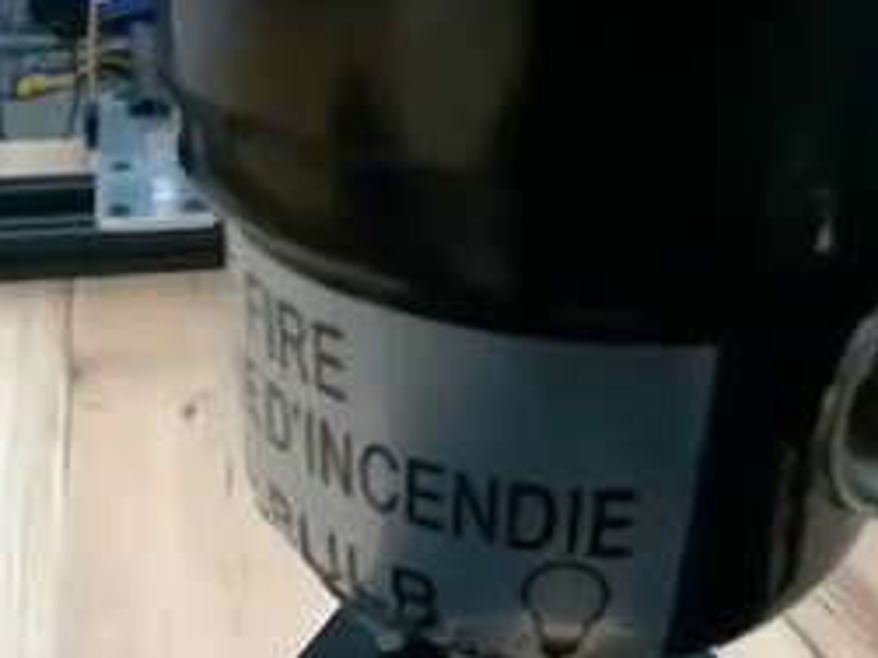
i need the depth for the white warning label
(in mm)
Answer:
60 mm
